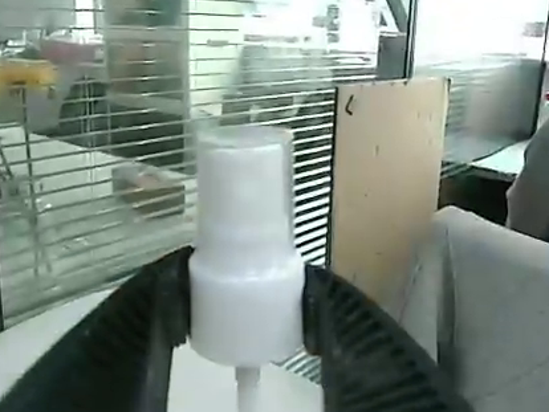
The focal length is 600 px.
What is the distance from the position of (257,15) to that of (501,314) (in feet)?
1.92

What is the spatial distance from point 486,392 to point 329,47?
691 millimetres

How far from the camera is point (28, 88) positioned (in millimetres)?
657

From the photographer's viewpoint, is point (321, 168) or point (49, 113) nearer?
point (49, 113)

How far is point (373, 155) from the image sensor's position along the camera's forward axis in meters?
1.07

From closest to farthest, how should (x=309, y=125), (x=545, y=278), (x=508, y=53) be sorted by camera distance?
(x=545, y=278) → (x=309, y=125) → (x=508, y=53)

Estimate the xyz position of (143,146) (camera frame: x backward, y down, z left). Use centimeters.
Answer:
(-79.3, -8.0, 17.4)

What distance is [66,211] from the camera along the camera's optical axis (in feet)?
2.41

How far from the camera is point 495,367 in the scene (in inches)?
20.12

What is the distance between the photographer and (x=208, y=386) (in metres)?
0.62

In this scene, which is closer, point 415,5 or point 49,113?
point 49,113

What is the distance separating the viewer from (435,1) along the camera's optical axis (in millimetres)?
1298

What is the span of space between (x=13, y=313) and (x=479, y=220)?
1.757 feet

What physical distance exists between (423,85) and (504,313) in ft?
2.47

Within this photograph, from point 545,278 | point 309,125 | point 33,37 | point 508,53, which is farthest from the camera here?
point 508,53

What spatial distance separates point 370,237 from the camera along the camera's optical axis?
3.663 feet

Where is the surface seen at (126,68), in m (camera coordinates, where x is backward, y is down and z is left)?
(-0.742, -0.173, 0.185)

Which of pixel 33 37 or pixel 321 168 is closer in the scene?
pixel 33 37

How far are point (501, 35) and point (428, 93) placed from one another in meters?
0.59

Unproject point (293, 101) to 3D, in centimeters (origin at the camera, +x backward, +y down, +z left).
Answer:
(-101.1, -17.9, -3.3)

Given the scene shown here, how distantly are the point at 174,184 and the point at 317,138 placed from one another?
0.33m

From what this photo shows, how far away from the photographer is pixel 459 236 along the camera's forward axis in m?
0.52

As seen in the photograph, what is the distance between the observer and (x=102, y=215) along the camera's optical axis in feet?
2.54
